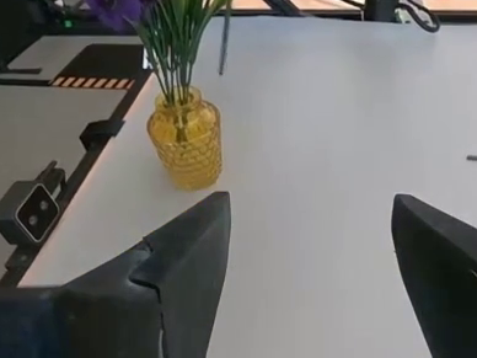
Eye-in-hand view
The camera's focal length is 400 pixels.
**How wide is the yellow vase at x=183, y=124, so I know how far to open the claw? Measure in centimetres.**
6.5

